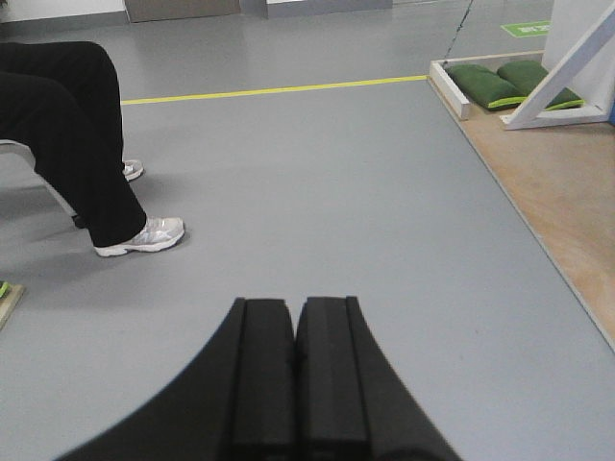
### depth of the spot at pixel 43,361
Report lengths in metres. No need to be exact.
1.21 m

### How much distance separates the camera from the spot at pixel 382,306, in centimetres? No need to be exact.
126 cm

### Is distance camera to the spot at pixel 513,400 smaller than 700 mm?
No

